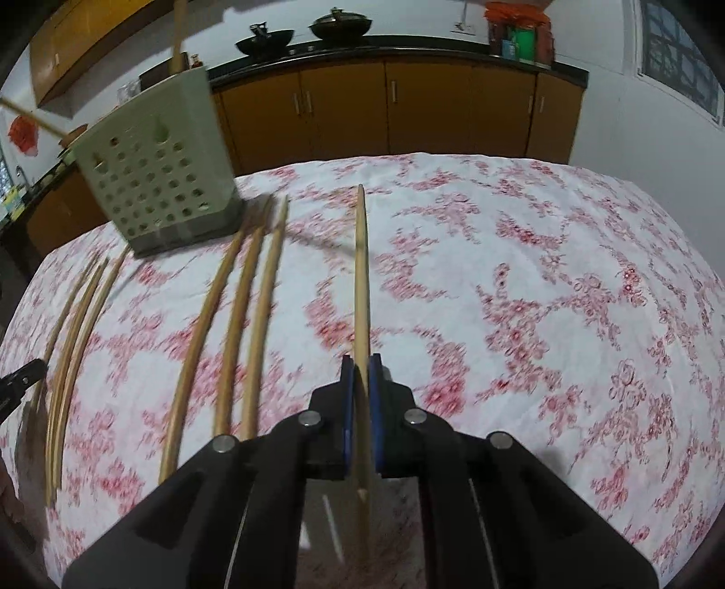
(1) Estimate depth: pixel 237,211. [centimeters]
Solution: 22.6 cm
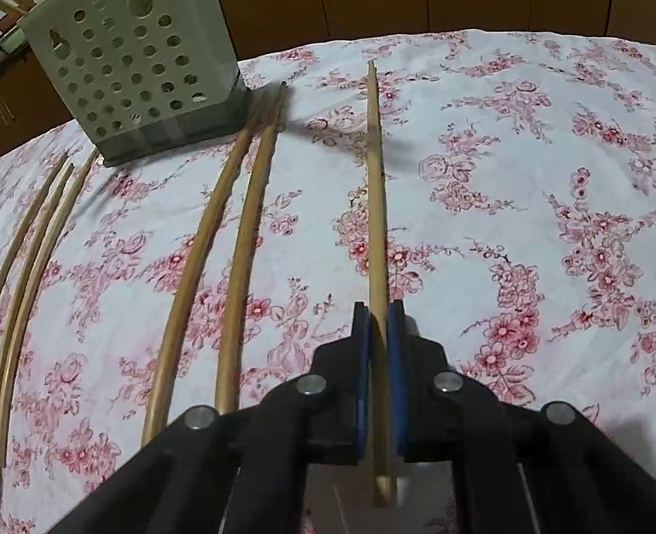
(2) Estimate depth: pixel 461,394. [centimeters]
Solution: 7.6 cm
